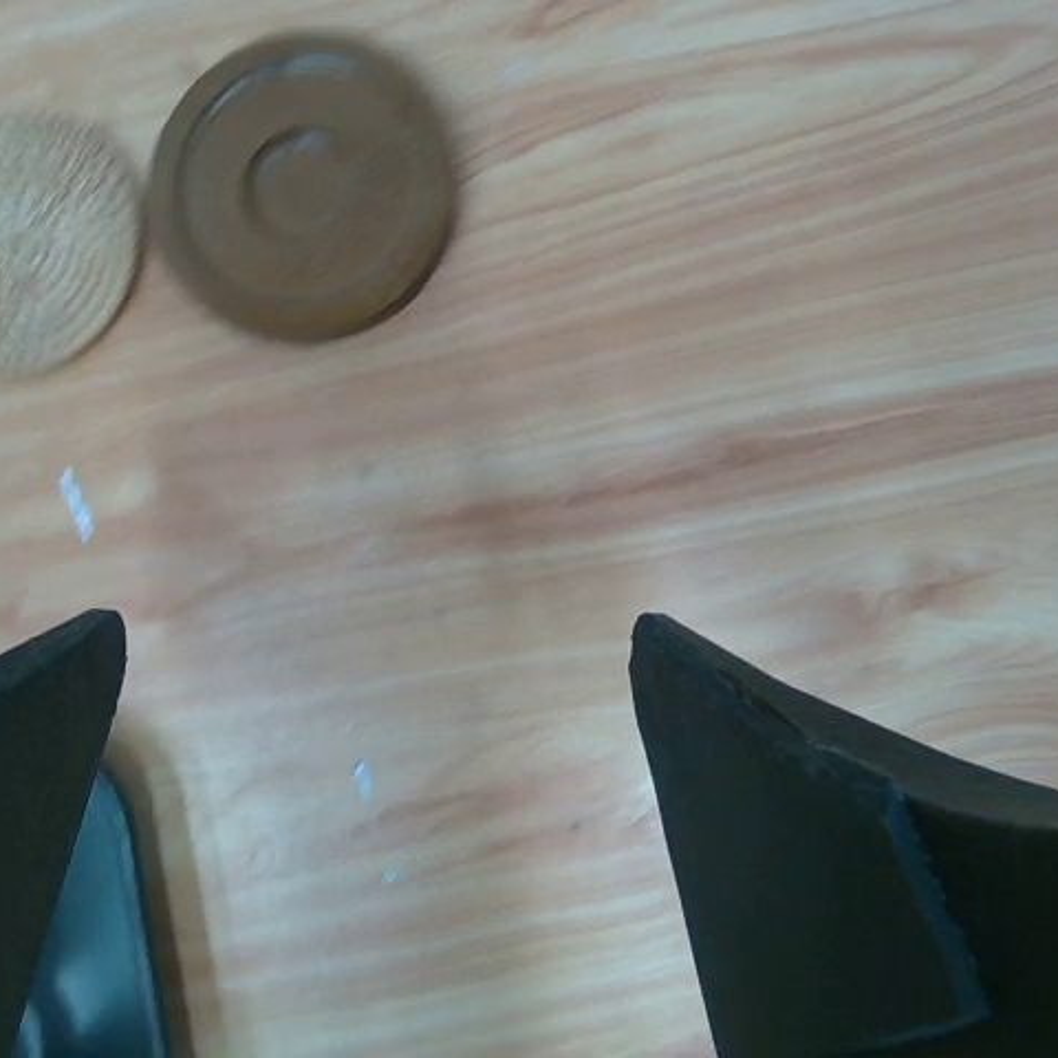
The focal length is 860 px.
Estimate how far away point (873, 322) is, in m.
0.27
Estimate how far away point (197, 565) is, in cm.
30.3
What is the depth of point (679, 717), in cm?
12.5
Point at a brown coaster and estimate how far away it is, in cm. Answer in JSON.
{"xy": [300, 192], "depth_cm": 29.8}
